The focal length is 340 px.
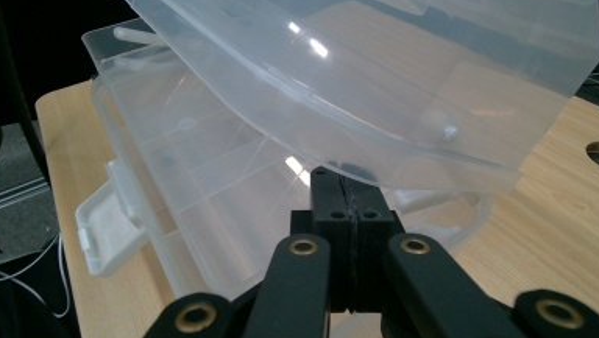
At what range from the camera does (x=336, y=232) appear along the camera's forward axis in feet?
0.27

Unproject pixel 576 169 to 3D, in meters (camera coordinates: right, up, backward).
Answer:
(0.293, 0.000, -0.345)

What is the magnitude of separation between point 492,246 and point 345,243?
0.27 metres

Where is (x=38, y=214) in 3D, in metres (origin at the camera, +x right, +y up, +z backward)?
(-0.911, -0.158, -1.205)

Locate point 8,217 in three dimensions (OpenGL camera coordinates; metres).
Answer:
(-1.003, -0.167, -1.196)

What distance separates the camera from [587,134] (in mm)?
380

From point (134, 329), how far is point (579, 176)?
1.436 feet

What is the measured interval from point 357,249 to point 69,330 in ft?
1.18

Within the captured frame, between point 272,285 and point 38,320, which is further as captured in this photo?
point 38,320

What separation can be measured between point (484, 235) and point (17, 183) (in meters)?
1.59

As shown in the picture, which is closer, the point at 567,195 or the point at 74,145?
the point at 567,195

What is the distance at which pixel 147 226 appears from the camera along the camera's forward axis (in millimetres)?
217

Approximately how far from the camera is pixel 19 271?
0.37m

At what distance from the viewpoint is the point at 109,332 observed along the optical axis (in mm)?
261

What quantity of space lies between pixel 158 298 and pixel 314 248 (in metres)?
0.25

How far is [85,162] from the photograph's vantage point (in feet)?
1.32

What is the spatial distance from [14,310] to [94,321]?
10.2 cm

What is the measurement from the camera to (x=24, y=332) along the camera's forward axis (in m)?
0.29

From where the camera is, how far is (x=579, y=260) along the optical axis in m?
0.27

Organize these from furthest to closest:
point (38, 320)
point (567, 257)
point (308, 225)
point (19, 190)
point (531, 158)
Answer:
1. point (19, 190)
2. point (531, 158)
3. point (38, 320)
4. point (567, 257)
5. point (308, 225)

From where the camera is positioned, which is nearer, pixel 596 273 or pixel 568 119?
pixel 596 273

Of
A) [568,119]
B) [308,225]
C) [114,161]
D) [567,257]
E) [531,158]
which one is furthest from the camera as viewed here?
[568,119]

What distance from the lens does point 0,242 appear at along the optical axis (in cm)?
112.8
